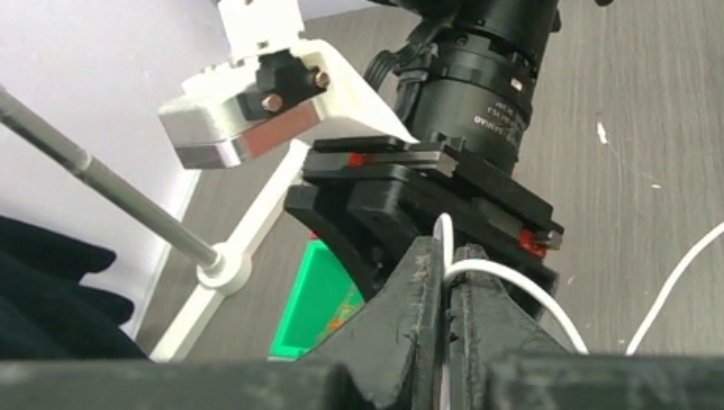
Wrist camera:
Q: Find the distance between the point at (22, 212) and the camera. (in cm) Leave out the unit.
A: 78.4
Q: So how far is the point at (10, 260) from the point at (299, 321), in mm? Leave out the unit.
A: 261
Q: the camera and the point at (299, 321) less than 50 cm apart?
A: no
